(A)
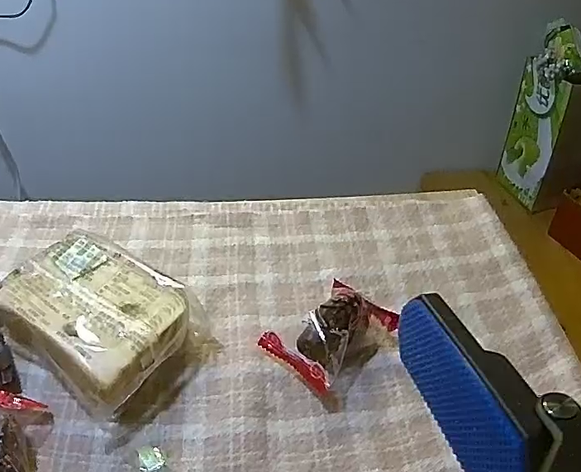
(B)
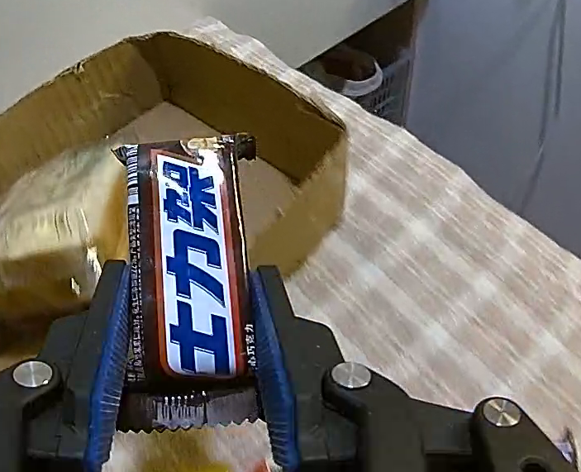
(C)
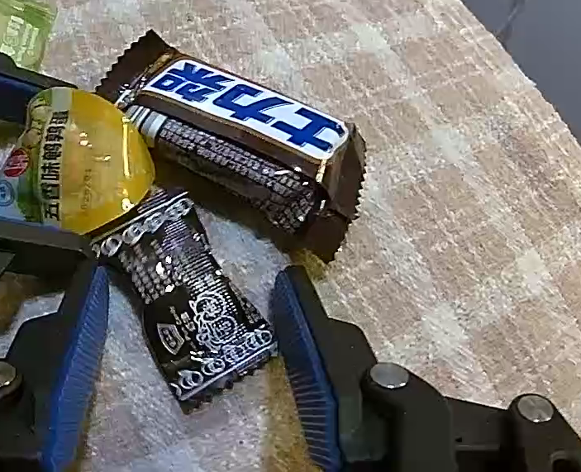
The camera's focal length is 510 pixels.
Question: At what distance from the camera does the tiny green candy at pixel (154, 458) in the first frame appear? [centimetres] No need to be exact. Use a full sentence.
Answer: Along the camera's viewing axis, the tiny green candy at pixel (154, 458) in the first frame is 25 cm out.

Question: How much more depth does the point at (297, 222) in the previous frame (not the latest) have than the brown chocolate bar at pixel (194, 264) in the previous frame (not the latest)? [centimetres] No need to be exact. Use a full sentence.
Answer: Measured from the camera, the point at (297, 222) in the previous frame (not the latest) sits behind the brown chocolate bar at pixel (194, 264) in the previous frame (not the latest) by 12 cm.

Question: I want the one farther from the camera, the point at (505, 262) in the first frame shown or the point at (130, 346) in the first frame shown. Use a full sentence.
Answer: Of the point at (505, 262) in the first frame shown and the point at (130, 346) in the first frame shown, the one with the larger depth is the point at (505, 262) in the first frame shown.

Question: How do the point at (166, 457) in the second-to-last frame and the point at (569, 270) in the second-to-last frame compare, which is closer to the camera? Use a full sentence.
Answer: Between the point at (166, 457) in the second-to-last frame and the point at (569, 270) in the second-to-last frame, the one that comes first in depth is the point at (166, 457) in the second-to-last frame.

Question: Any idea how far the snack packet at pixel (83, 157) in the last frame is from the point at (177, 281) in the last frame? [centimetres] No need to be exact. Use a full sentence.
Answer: Going straight from the snack packet at pixel (83, 157) in the last frame to the point at (177, 281) in the last frame covers 4 cm.

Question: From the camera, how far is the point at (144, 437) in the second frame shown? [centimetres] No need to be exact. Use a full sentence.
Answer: Looking through the camera, the point at (144, 437) in the second frame shown is about 22 cm away.

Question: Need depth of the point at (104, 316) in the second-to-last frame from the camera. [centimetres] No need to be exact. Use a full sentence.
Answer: The camera is separated from the point at (104, 316) in the second-to-last frame by 10 cm.

